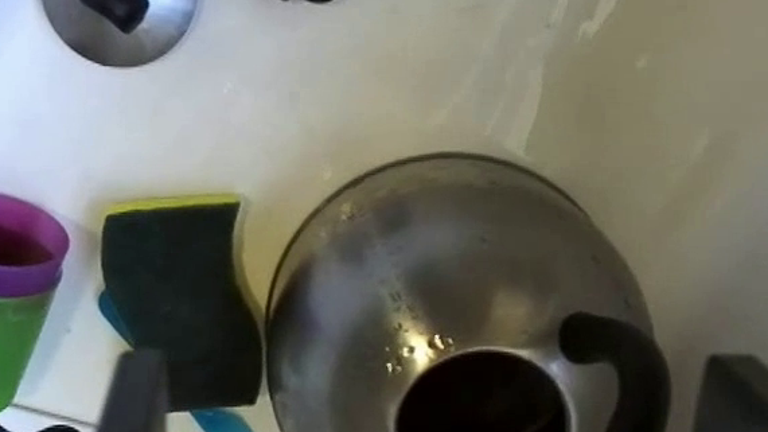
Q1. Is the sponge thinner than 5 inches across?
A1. Yes

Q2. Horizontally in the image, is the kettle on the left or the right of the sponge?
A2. right

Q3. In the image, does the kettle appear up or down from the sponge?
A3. down

